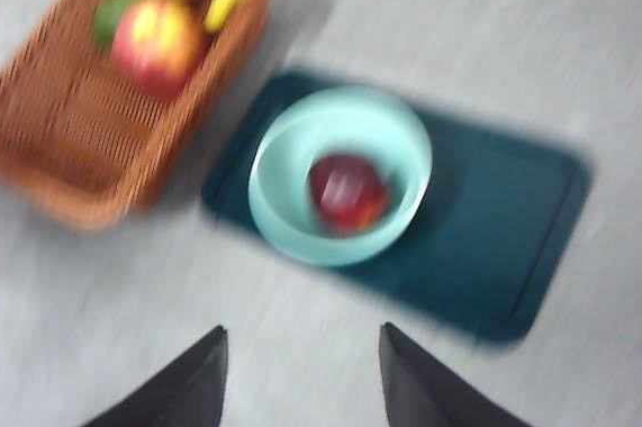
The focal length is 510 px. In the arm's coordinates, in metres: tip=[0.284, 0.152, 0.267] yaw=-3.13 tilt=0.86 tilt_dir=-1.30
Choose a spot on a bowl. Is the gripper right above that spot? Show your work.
Bowl: pixel (282, 192)
Spot straight below the gripper: (401, 420)
Error right in the picture ≈ -0.069 m
Error up in the picture ≈ 0.153 m
Picture right, in the arm's axes = (cos(yaw), sin(yaw)) = (cos(-3.13), sin(-3.13)) = (-1.000, -0.012)
Picture up, in the arm's axes = (-sin(yaw), cos(yaw)) = (0.012, -1.000)
Move = error right × picture right + error up × picture up = -0.069 × (-1.000, -0.012) + 0.153 × (0.012, -1.000) = (0.071, -0.152) m
Target = tip + move = (0.284, 0.152) + (0.071, -0.152) = (0.355, 0.000) m
Distance to move = √(0.071² + (-0.152)²) = 0.168 m
Lined up (within 0.02 m)? 0.168 ≥ 0.02, so no
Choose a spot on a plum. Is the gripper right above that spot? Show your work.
Plum: pixel (347, 192)
Spot straight below the gripper: (401, 420)
Error right in the picture ≈ -0.017 m
Error up in the picture ≈ 0.135 m
Picture right, in the arm's axes = (cos(yaw), sin(yaw)) = (cos(-3.13), sin(-3.13)) = (-1.000, -0.012)
Picture up, in the arm's axes = (-sin(yaw), cos(yaw)) = (0.012, -1.000)
Move = error right × picture right + error up × picture up = -0.017 × (-1.000, -0.012) + 0.135 × (0.012, -1.000) = (0.019, -0.135) m
Target = tip + move = (0.284, 0.152) + (0.019, -0.135) = (0.303, 0.017) m
Distance to move = √(0.019² + (-0.135)²) = 0.136 m
Lined up (within 0.02 m)? 0.136 ≥ 0.02, so no
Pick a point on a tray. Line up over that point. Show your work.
Tray: pixel (506, 234)
Spot straight below the gripper: (401, 420)
Error right in the picture ≈ 0.082 m
Error up in the picture ≈ 0.120 m
Picture right, in the arm's axes = (cos(yaw), sin(yaw)) = (cos(-3.13), sin(-3.13)) = (-1.000, -0.012)
Picture up, in the arm's axes = (-sin(yaw), cos(yaw)) = (0.012, -1.000)
Move = error right × picture right + error up × picture up = 0.082 × (-1.000, -0.012) + 0.120 × (0.012, -1.000) = (-0.081, -0.121) m
Target = tip + move = (0.284, 0.152) + (-0.081, -0.121) = (0.203, 0.031) m
Distance to move = √((-0.081)² + (-0.121)²) = 0.146 m
Lined up to begin with (within 0.02 m)? 0.146 ≥ 0.02, so no
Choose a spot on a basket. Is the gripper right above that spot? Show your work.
Basket: pixel (69, 133)
Spot straight below the gripper: (401, 420)
Error right in the picture ≈ -0.280 m
Error up in the picture ≈ 0.248 m
Picture right, in the arm's axes = (cos(yaw), sin(yaw)) = (cos(-3.13), sin(-3.13)) = (-1.000, -0.012)
Picture up, in the arm's axes = (-sin(yaw), cos(yaw)) = (0.012, -1.000)
Move = error right × picture right + error up × picture up = -0.280 × (-1.000, -0.012) + 0.248 × (0.012, -1.000) = (0.283, -0.245) m
Target = tip + move = (0.284, 0.152) + (0.283, -0.245) = (0.567, -0.093) m
Distance to move = √(0.283² + (-0.245)²) = 0.374 m
Lined up (within 0.02 m)? 0.374 ≥ 0.02, so no
